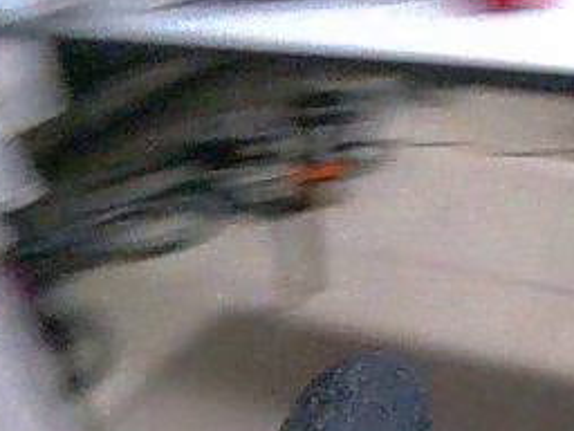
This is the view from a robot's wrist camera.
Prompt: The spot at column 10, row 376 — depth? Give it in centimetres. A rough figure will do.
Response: 94

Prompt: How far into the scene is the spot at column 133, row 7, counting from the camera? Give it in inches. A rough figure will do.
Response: 34

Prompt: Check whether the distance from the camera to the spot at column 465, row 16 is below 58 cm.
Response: No.

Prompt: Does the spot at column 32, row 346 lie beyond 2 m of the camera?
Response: No.

